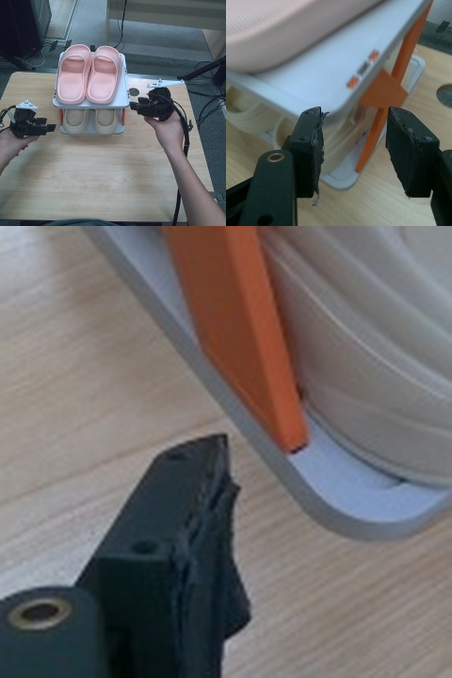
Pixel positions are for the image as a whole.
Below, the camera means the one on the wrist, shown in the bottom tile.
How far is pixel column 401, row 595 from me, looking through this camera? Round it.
17 cm or so.
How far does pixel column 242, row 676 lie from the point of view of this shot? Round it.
16 cm or so.
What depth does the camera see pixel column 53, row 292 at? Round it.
Roughly 21 cm.
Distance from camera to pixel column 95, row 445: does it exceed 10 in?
no
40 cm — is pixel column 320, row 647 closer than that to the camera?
yes
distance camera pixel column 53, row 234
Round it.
Close to 22 cm.
